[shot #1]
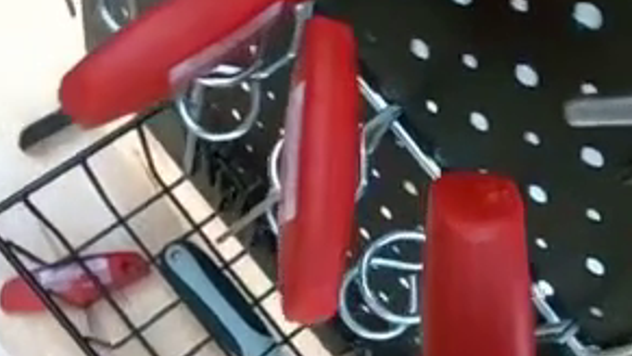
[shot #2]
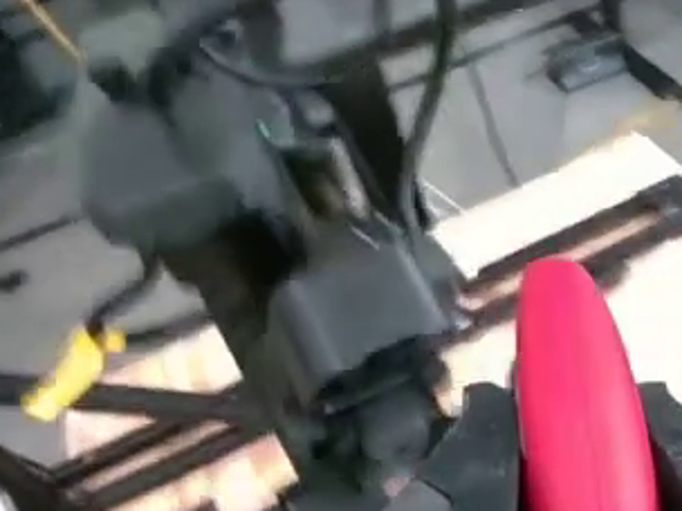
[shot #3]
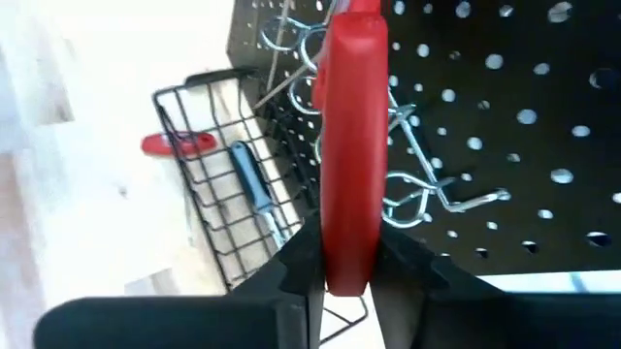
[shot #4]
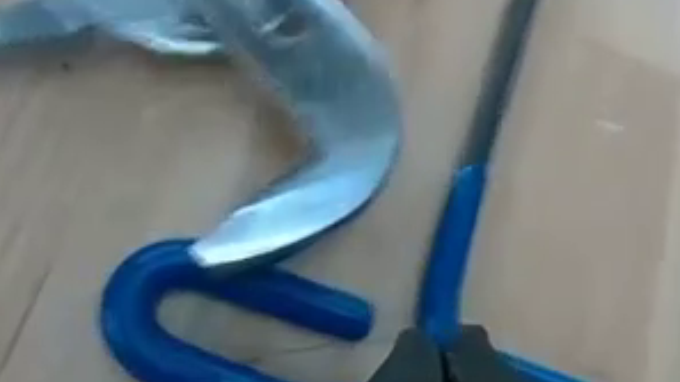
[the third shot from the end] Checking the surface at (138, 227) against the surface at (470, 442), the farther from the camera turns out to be the surface at (138, 227).
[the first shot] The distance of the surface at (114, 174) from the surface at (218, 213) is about 6.8 cm.
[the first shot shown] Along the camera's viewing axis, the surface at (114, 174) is 43.4 cm out.
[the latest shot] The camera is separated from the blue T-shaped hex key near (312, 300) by 13.3 cm.
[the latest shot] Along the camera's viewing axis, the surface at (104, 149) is 14.1 cm out.
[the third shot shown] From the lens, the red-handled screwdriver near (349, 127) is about 7.4 cm away.
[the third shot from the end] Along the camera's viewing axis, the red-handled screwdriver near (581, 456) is 7.4 cm out.
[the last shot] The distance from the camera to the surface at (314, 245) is 14.2 cm.
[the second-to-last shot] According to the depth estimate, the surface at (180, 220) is 33.4 cm from the camera.
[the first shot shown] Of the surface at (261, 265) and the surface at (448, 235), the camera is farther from the surface at (261, 265).
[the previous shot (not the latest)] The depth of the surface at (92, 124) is 33.3 cm.
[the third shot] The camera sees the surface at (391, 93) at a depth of 18.9 cm.
